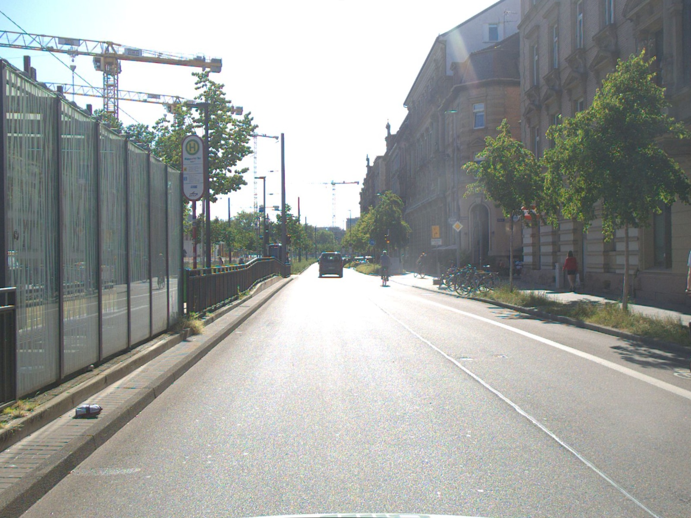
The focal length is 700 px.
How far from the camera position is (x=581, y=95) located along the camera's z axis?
28031 millimetres

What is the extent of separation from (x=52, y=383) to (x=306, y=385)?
9.59 feet

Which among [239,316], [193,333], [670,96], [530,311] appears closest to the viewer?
[193,333]

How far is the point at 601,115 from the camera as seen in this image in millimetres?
15919

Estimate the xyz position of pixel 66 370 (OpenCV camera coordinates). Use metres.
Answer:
(-2.71, 1.03, 6.74)

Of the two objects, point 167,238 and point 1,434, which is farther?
point 167,238

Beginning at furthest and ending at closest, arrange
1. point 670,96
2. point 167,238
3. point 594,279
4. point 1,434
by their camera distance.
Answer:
point 594,279
point 670,96
point 167,238
point 1,434

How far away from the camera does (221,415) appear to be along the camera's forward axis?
265 inches

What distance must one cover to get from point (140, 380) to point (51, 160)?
2608 millimetres

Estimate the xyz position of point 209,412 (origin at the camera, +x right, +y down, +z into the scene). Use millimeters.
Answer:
(-1337, 1439, 6844)

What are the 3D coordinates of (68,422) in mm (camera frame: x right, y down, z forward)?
(-2306, 1301, 5799)

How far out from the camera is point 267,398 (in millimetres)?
7512

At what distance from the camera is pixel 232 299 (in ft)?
62.1

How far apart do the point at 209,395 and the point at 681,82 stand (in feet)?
51.7

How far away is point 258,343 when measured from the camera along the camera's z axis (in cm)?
1227

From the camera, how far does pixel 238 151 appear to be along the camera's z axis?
18.3 m

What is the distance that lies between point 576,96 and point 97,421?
2653 centimetres

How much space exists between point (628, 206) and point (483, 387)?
8119 mm

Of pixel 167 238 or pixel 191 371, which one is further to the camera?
pixel 167 238

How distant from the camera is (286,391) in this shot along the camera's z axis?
26.0 feet

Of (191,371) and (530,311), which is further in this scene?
(530,311)

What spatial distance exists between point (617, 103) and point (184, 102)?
10617mm

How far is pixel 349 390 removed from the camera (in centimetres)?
811
